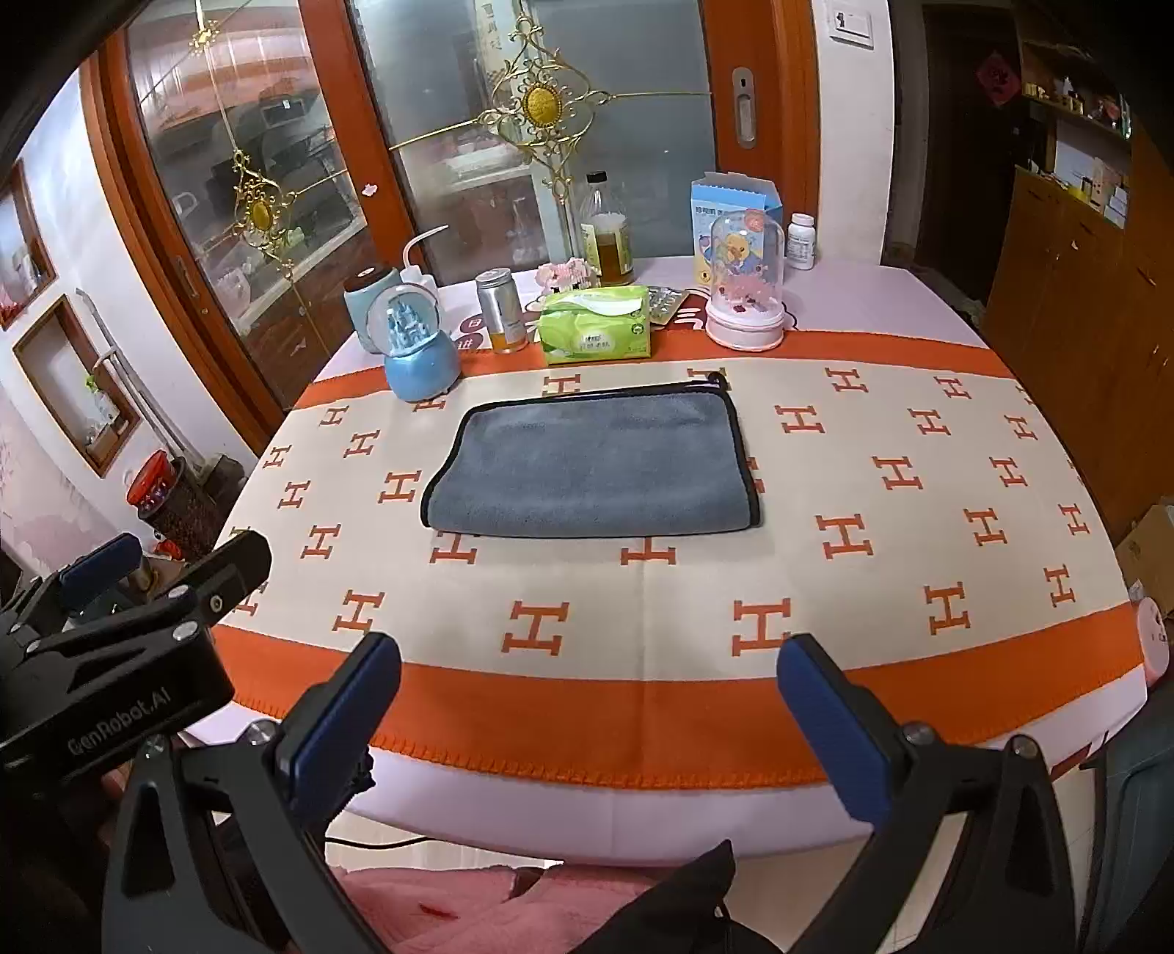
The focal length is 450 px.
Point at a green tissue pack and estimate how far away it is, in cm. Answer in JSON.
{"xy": [585, 323], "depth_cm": 50.2}
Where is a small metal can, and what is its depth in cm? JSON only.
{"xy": [503, 316], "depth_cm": 55.1}
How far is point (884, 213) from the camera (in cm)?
59.9
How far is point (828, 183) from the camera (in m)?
0.58
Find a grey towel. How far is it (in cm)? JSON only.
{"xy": [633, 461], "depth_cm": 41.4}
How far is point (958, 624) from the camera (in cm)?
26.8
